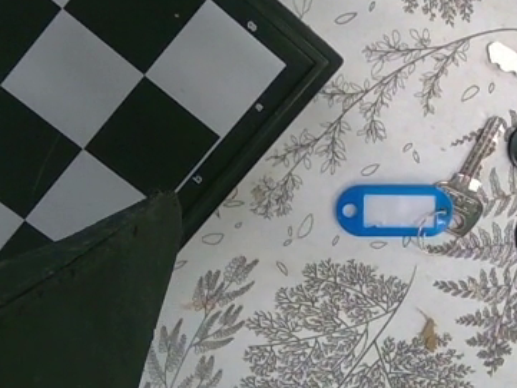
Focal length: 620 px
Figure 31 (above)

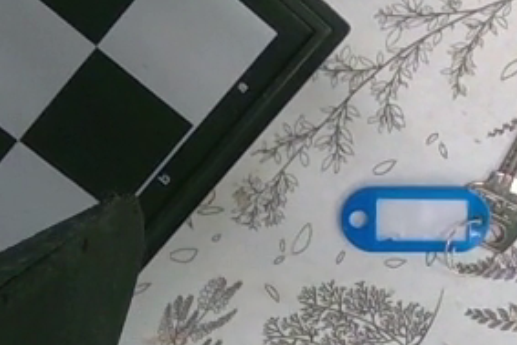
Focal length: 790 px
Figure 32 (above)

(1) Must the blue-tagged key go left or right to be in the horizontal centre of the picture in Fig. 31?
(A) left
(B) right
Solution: A
